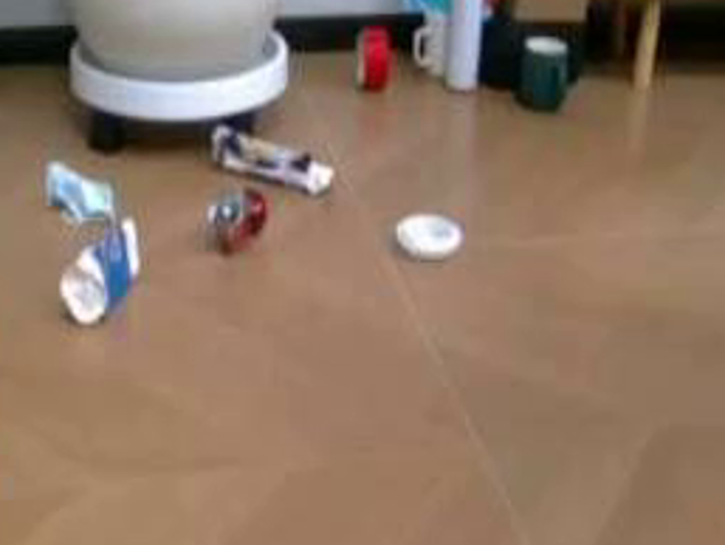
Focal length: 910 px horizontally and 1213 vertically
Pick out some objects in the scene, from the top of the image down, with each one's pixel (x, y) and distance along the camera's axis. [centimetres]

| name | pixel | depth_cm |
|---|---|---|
| dark green mug | [545, 63] | 172.4 |
| crumpled paper | [80, 199] | 136.0 |
| red can | [235, 218] | 126.5 |
| white round lid | [427, 235] | 129.4 |

